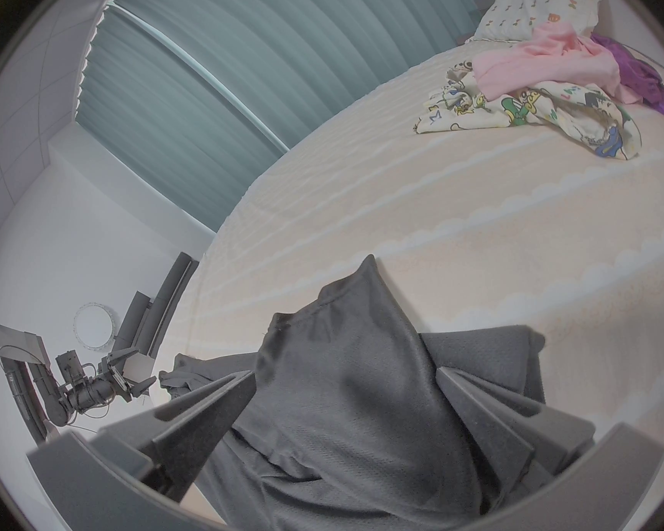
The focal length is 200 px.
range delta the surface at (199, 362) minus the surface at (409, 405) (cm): 22
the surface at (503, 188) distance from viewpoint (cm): 13
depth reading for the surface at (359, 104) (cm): 73
